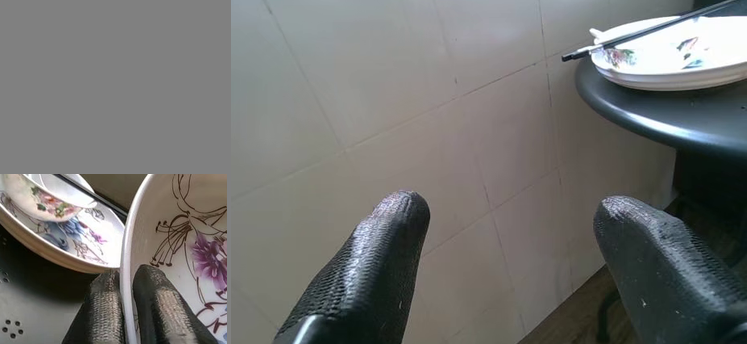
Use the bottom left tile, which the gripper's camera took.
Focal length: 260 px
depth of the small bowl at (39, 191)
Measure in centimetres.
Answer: 25.6 centimetres, roughly.
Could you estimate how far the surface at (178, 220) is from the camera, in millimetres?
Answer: 139 millimetres.
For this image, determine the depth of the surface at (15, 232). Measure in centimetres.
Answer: Roughly 23.0 centimetres from the viewpoint.
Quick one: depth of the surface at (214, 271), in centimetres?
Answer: 14.5 centimetres or so.
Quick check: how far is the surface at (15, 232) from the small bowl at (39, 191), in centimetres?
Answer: About 5.4 centimetres.
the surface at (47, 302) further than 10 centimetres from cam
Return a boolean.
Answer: true
